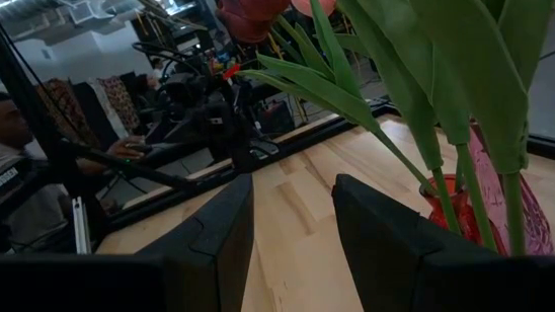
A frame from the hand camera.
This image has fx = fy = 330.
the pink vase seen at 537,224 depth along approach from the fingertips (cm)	15
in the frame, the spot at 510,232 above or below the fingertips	below
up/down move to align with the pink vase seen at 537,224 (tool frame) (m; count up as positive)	-0.12
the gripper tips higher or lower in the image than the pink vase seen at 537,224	higher
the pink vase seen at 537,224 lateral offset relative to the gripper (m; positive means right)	0.23
